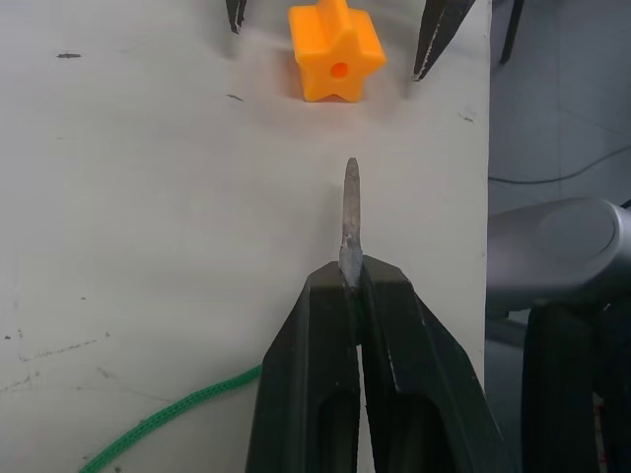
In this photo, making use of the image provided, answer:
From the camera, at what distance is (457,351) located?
66mm

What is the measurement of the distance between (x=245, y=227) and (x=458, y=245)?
74 mm

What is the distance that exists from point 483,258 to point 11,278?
0.475 ft

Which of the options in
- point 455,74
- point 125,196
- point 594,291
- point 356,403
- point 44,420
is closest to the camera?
point 356,403

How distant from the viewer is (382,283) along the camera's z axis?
0.254 feet

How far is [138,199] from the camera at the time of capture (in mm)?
120

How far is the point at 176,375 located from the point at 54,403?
2.9 cm

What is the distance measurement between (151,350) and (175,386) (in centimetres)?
1.1

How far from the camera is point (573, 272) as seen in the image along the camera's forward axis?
30.8 centimetres

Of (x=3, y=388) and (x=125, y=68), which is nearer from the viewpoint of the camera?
(x=3, y=388)

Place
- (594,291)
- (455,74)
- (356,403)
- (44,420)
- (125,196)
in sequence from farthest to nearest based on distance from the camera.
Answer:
(594,291)
(455,74)
(125,196)
(44,420)
(356,403)

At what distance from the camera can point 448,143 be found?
158 millimetres

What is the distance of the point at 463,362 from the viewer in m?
0.064

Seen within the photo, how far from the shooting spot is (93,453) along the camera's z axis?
0.090 metres

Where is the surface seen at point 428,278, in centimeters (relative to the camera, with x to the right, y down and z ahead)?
(3.7, 1.5, 12.7)

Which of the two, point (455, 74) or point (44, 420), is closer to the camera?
point (44, 420)

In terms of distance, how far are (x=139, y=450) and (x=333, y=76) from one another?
135mm

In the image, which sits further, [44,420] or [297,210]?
[297,210]

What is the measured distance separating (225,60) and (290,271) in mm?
94

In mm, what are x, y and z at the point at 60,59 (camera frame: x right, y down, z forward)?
(-95, -65, 142)

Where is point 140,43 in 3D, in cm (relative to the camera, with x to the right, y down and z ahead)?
(-7.0, -7.6, 15.2)

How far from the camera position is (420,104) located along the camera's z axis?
165 millimetres

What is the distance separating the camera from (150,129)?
134 millimetres
